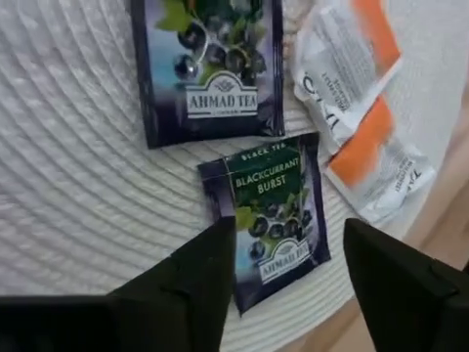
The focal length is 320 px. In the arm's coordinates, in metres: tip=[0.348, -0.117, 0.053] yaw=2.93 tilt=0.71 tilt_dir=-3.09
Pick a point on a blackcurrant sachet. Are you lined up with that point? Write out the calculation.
Blackcurrant sachet: pixel (275, 220)
Where the gripper would land if it went straight down: (229, 208)
Offset right in the picture: about 0.027 m
Offset up in the picture: about -0.011 m
Picture right, in the arm's axes = (cos(yaw), sin(yaw)) = (cos(2.93), sin(2.93)) = (-0.978, 0.210)
Picture up, in the arm's axes = (-sin(yaw), cos(yaw)) = (-0.210, -0.978)
Move = offset right * picture right + offset up * picture up = 0.027 * (-0.978, 0.210) + (-0.011) * (-0.210, -0.978) = (-0.024, 0.016) m
New position = tip + move = (0.348, -0.117) + (-0.024, 0.016) = (0.324, -0.101) m
Length of the move = sqrt((-0.024)^2 + 0.016^2) = 0.029 m
Lined up (within 0.02 m)? 0.029 >= 0.02, so no
